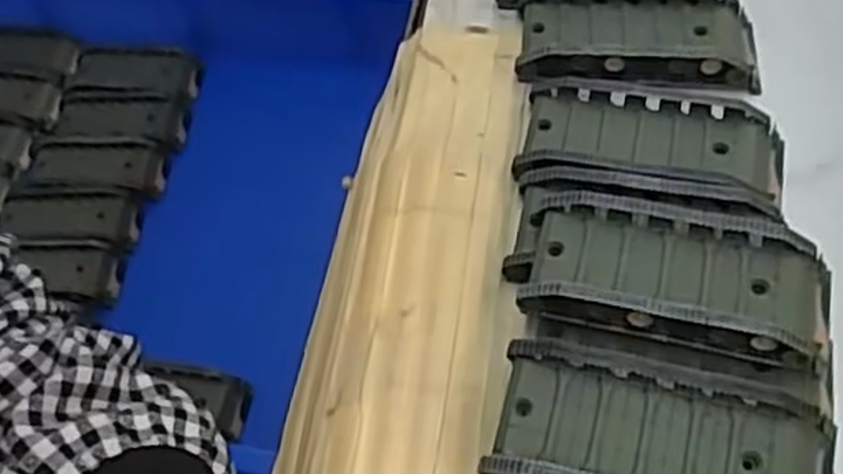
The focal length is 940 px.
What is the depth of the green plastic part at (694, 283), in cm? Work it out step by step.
Opposite edges: (533, 244), (829, 308)
Actual span ≈ 10.1 cm
Span in the image = √((829 − 533)² + (308 − 244)²) = 303 px
Depth = focal length × actual span ÷ span in the image = 940 × 10.1 ÷ 303 = 31.3 cm
